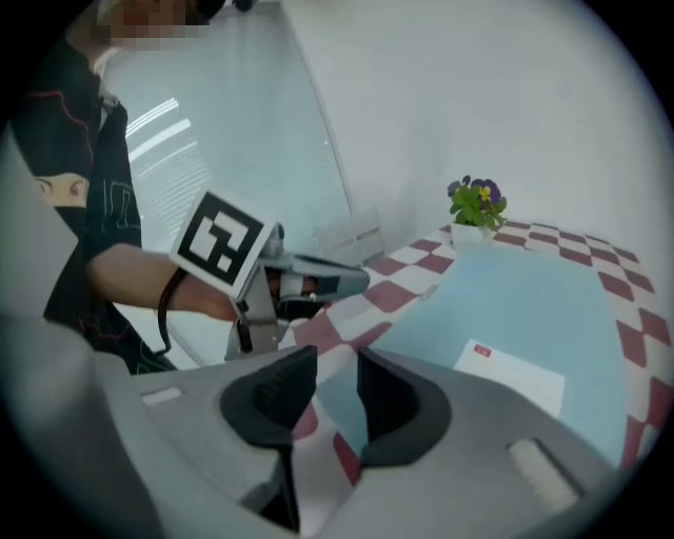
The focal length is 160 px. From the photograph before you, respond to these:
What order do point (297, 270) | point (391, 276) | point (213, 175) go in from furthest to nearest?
point (213, 175) > point (391, 276) > point (297, 270)

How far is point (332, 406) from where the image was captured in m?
0.132

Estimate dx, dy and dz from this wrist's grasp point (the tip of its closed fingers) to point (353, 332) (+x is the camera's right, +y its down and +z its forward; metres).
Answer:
(0.027, 0.033, 0.112)

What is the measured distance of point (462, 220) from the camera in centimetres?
25.8

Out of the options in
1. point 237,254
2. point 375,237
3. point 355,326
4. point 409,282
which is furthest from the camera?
point 375,237

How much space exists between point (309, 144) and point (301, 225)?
370mm

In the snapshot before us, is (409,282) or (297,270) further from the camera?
(409,282)

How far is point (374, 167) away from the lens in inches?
28.01

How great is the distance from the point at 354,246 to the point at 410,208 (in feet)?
1.204

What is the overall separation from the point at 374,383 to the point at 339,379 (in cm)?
9.5

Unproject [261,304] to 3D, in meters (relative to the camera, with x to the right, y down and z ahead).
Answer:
(-0.061, 0.026, 0.117)

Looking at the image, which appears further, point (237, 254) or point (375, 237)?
point (375, 237)

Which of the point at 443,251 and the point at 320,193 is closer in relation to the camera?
the point at 443,251

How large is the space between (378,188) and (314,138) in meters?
0.396

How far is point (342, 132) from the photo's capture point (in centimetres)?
60.1

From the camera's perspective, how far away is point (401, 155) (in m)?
0.644

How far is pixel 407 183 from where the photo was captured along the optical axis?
0.708 metres

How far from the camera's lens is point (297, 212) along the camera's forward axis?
2.188 ft

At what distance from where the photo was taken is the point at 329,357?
191 mm

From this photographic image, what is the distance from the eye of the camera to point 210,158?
457 mm

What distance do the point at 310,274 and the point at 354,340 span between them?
0.395ft

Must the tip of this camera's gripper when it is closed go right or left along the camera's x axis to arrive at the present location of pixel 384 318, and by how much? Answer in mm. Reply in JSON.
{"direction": "right", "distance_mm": 74}

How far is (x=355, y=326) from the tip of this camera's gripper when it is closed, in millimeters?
127

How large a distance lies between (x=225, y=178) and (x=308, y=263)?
67.5cm

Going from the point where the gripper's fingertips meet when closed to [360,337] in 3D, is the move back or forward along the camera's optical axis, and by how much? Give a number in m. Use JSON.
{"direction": "forward", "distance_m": 0.099}

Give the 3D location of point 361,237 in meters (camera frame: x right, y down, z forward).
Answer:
(0.114, -0.173, 0.788)

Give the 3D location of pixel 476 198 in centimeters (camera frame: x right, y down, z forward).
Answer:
(23.9, -12.8, 21.2)
